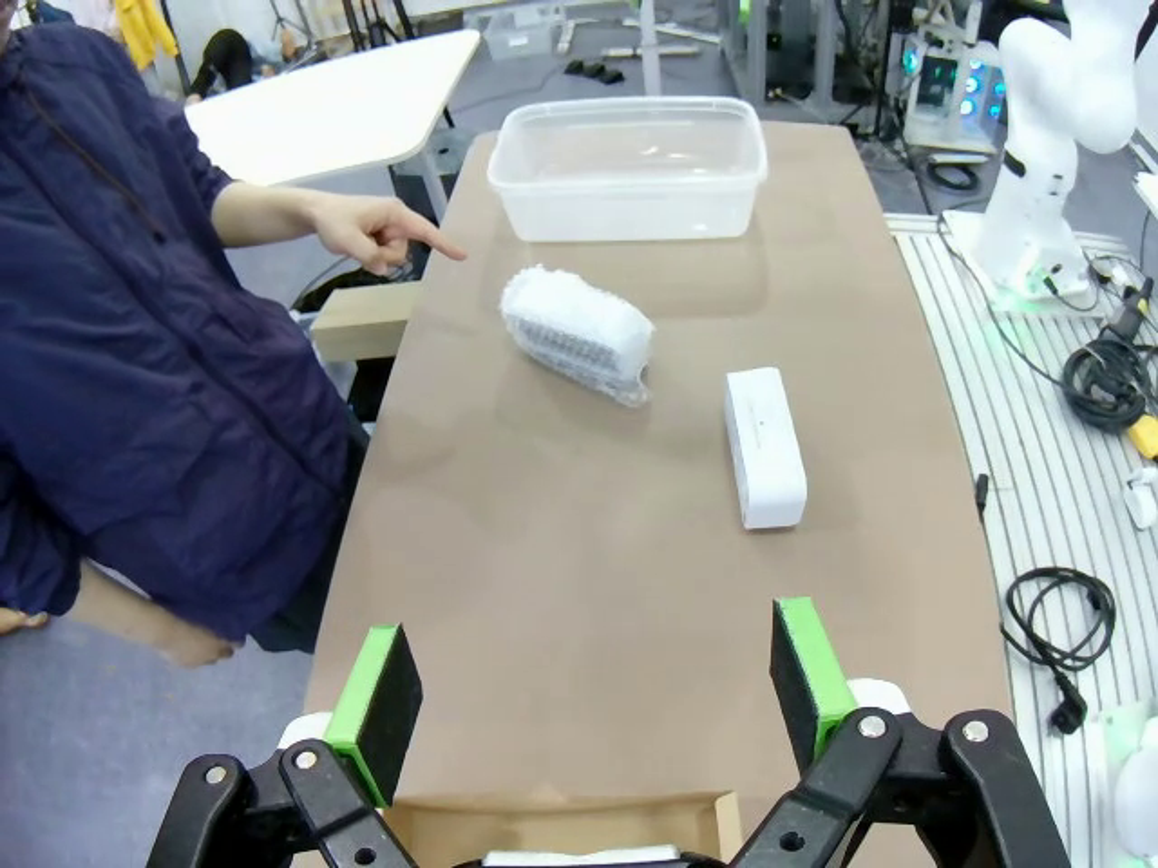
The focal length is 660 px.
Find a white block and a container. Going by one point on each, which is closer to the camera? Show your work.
White block: pixel (762, 434), depth ≈ 52.6 cm
Container: pixel (645, 190), depth ≈ 69.8 cm
Comparison: 52.6 < 69.8
Closer: white block
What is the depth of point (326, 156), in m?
1.029
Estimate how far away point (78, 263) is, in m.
0.388
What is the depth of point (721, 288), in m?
0.724
